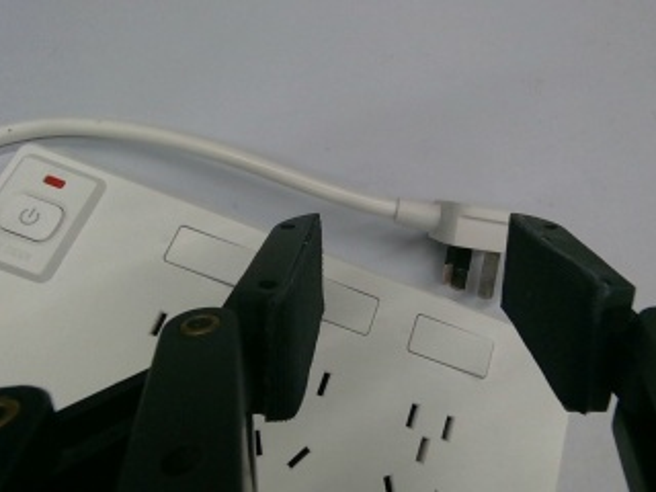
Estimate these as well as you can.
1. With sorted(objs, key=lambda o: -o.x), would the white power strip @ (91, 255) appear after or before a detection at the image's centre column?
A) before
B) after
B
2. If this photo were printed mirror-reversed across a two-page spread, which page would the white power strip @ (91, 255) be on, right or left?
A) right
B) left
A
